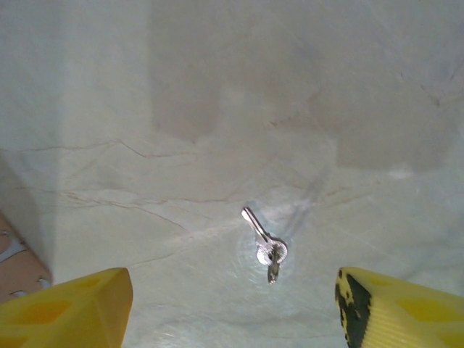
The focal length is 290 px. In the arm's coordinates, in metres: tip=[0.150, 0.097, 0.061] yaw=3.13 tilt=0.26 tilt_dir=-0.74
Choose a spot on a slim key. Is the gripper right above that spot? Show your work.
Slim key: at (262, 243)
Spot straight below the gripper: (253, 214)
Gap right in the image ~ 0.005 m
Gap up in the image ~ -0.016 m
Image right, in the arm's axes = (cos(yaw), sin(yaw)) = (cos(3.13), sin(3.13)) = (-1.000, 0.012)
Image up, in the arm's axes = (-sin(yaw), cos(yaw)) = (-0.012, -1.000)
Move = gap right * image right + gap up * image up = 0.005 * (-1.000, 0.012) + (-0.016) * (-0.012, -1.000) = (-0.005, 0.016) m
Goal = tip + move = (0.150, 0.097) + (-0.005, 0.016) = (0.145, 0.113) m
Distance to move = sqrt((-0.005)**2 + 0.016**2) = 0.017 m
Lined up (within 0.02 m)? 0.017 < 0.02, so yes
